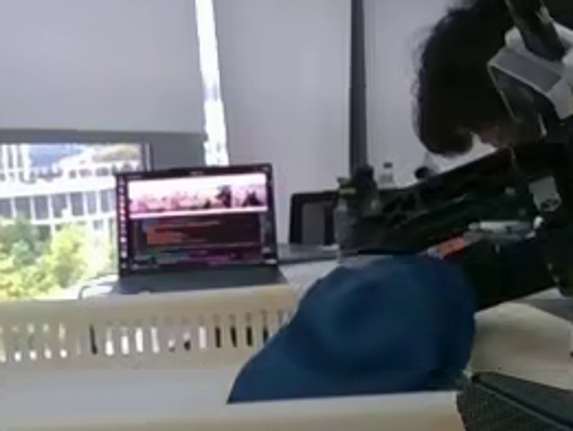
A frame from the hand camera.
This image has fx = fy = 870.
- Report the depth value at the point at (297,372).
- about 35.3 cm
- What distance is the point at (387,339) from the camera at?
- about 34.3 cm
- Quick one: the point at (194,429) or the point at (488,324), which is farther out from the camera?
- the point at (488,324)
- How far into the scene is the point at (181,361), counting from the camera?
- about 48.6 cm
